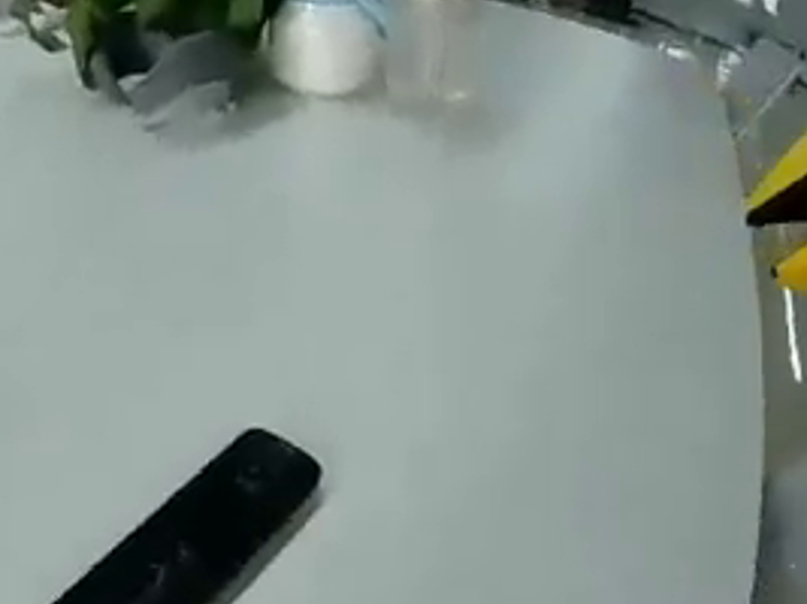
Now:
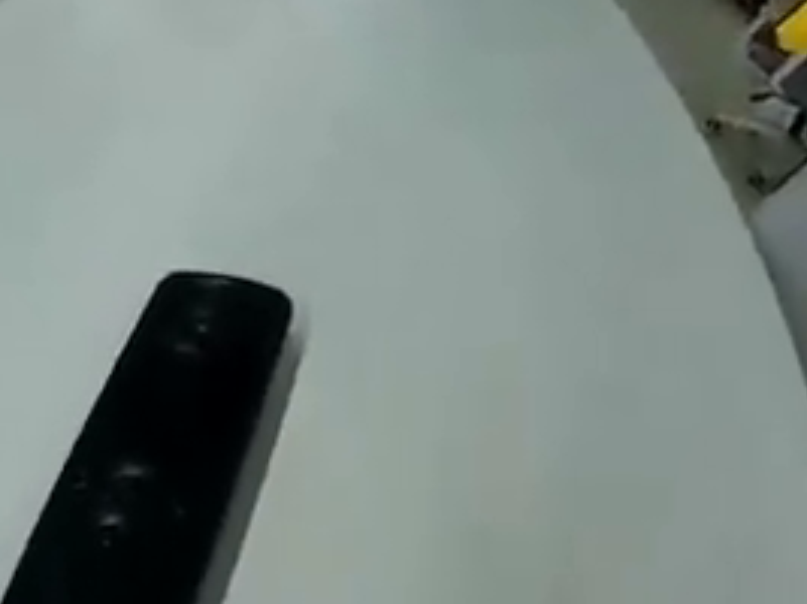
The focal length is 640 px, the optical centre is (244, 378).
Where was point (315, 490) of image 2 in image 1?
[291, 597]
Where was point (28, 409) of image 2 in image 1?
[135, 486]
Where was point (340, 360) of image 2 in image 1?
[347, 520]
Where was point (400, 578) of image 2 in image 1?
out of view
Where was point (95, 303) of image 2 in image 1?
[203, 431]
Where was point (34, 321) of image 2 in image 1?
[159, 430]
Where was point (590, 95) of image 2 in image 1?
[672, 345]
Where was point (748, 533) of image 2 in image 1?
out of view
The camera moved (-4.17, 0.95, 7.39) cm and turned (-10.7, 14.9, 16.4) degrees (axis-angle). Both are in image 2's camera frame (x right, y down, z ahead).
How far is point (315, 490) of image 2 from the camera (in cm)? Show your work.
In image 1: (291, 597)
Lens distortion: too large to triangulate
Estimated depth ≈ 14.9 cm
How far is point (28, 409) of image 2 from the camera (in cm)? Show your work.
In image 1: (135, 486)
Lens distortion: too large to triangulate
Estimated depth ≈ 16.2 cm
